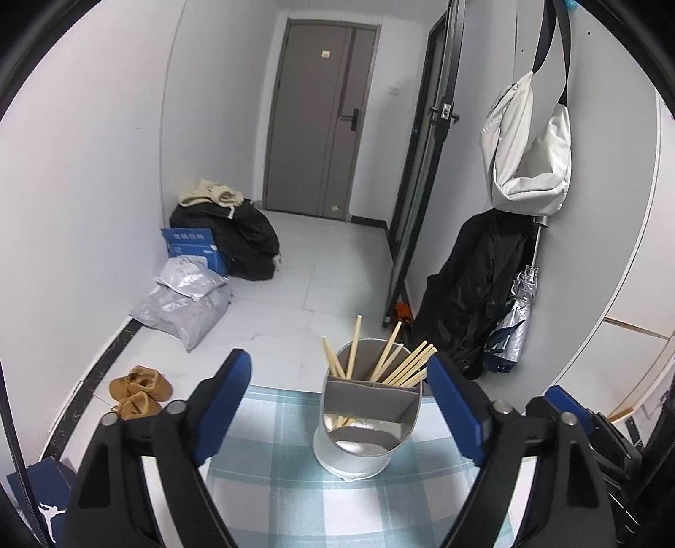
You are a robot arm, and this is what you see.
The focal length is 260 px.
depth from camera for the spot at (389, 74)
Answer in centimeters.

Approximately 166.7 centimeters

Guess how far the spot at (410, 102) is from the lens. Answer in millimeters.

Approximately 1791 millimeters

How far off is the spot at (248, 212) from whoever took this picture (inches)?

Approximately 46.7 inches

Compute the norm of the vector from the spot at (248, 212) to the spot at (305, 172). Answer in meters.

Approximately 1.285 meters

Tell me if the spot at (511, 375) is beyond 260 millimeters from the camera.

Yes

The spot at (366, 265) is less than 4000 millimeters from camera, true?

Yes

